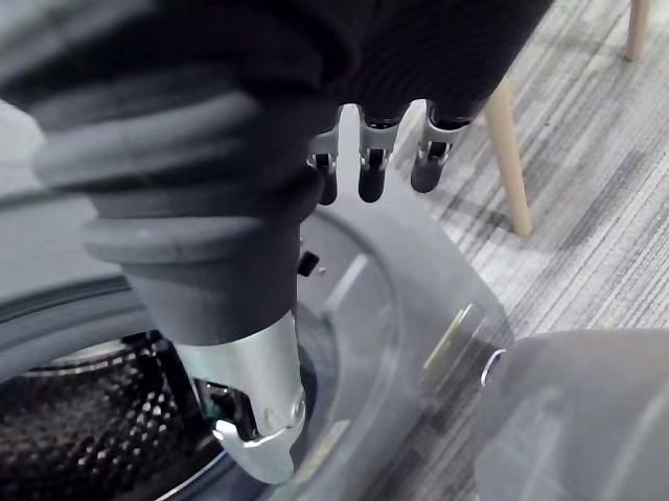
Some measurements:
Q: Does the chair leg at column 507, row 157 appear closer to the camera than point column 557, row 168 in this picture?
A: Yes
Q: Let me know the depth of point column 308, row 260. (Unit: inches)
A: About 8.8 inches
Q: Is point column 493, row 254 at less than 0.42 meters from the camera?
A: No
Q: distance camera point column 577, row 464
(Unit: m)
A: About 0.135 meters
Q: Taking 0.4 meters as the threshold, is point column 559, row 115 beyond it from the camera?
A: Yes
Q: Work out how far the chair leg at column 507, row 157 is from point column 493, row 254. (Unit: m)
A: About 0.205 meters
